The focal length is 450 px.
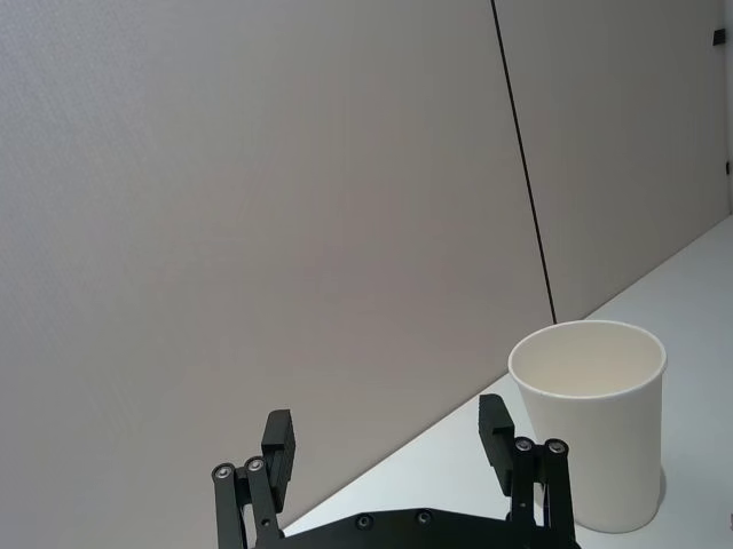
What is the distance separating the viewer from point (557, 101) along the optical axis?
0.481 metres

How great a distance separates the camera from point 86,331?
0.944ft

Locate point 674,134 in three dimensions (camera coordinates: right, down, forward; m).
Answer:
(0.408, -0.178, 0.597)

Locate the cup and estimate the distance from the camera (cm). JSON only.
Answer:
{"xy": [590, 423], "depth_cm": 24.5}

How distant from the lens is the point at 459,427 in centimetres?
42.4

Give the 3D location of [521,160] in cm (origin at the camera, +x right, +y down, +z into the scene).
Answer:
(15.9, -11.1, 46.6)

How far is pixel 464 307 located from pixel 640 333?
7.56 inches

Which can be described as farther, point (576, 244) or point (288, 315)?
point (576, 244)

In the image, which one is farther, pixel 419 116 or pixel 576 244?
pixel 576 244

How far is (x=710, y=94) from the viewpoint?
62.8cm

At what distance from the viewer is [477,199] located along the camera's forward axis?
1.447ft

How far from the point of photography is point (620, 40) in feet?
1.695

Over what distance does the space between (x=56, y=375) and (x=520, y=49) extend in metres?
0.479

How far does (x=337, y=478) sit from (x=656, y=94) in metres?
0.589

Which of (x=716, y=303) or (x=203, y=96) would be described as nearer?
(x=203, y=96)

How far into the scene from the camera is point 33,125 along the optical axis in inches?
10.30

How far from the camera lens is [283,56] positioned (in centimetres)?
33.1

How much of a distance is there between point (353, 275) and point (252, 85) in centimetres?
16.6
